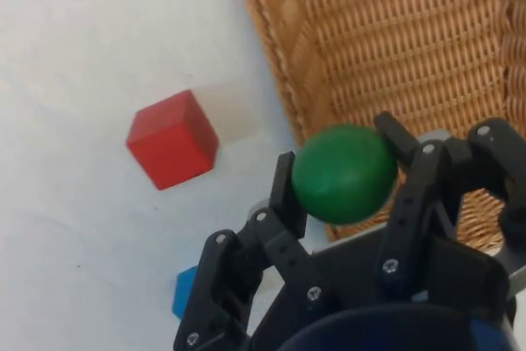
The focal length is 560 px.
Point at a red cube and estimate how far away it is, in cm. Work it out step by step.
Pixel: (172, 140)
Opposite edges: (154, 104), (190, 177)
Apparent span = sqrt((190 - 154)^2 + (177 - 104)^2) = 81 px
Actual span: about 6.5 cm
Depth = focal length * actual span / apparent span = 560 * 6.5 / 81 = 44.9 cm
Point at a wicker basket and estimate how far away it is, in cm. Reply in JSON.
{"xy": [442, 64], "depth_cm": 41.4}
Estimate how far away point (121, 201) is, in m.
0.509
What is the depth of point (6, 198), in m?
0.507
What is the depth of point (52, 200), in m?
0.508
